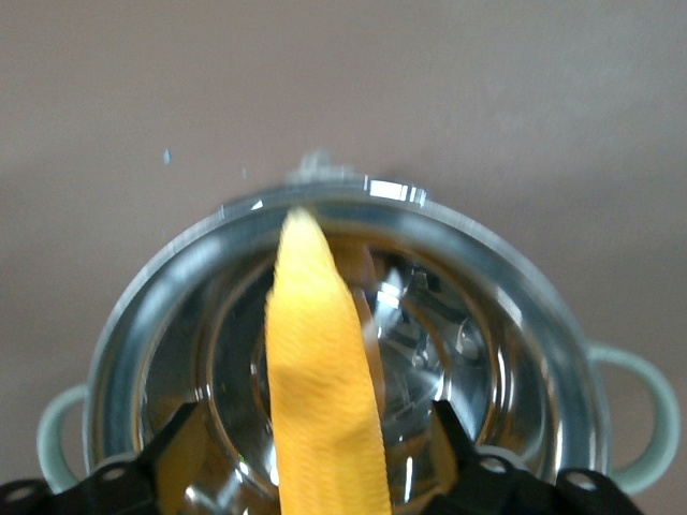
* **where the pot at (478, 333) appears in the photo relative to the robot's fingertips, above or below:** above
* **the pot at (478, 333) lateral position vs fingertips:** 7.8 cm right
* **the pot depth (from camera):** 21.0 cm
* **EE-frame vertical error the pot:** 1.7 cm up
